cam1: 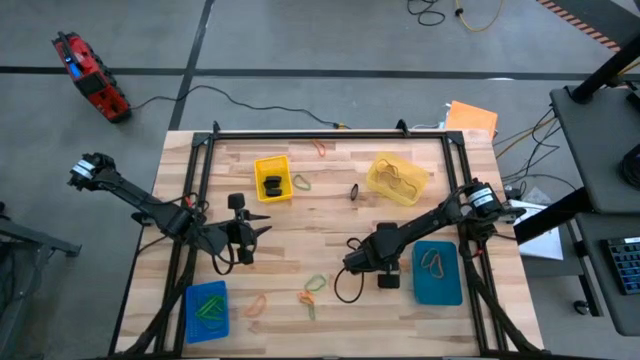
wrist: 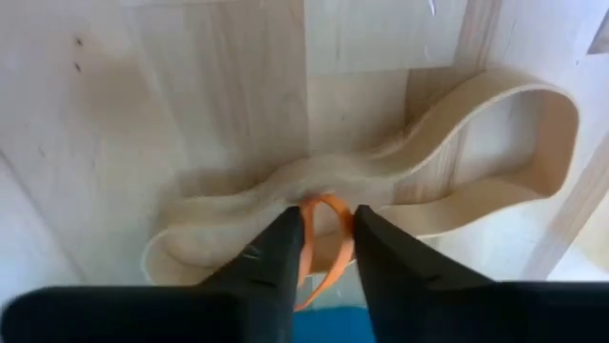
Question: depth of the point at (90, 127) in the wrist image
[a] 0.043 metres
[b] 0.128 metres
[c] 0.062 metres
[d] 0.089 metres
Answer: [d]

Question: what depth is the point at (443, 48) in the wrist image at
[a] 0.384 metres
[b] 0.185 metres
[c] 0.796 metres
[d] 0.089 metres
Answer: [d]

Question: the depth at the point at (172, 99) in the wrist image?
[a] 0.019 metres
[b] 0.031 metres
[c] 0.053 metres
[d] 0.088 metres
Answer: [d]

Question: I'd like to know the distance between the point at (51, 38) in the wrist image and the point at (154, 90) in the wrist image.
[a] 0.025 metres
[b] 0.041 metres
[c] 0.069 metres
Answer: [a]

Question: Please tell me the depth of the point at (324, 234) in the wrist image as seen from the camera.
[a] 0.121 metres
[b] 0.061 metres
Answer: [a]

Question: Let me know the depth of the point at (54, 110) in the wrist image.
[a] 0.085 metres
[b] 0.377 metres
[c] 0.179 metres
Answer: [a]

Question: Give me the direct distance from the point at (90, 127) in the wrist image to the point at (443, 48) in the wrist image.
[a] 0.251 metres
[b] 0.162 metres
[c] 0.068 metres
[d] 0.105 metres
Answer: [d]

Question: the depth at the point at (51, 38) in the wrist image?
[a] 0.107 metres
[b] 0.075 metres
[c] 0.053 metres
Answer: [b]

